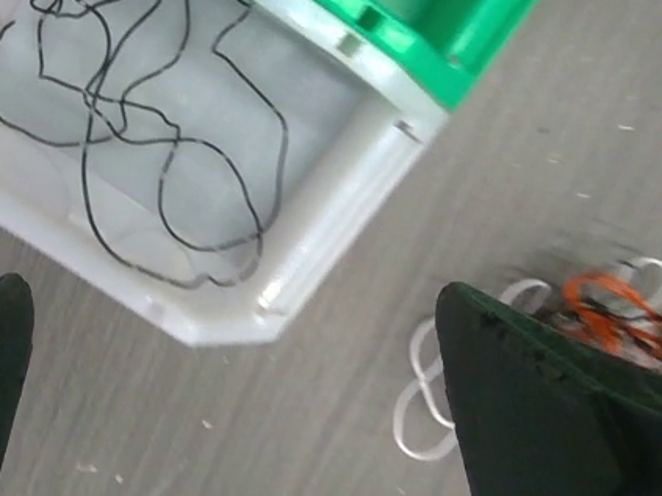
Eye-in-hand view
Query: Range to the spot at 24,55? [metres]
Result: 0.263 m
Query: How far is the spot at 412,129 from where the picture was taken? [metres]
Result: 0.259 m
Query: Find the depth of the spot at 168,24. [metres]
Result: 0.268 m
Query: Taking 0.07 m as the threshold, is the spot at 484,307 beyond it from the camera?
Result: Yes
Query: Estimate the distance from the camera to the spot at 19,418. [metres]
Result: 0.326 m
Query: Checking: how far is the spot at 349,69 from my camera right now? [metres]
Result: 0.216 m
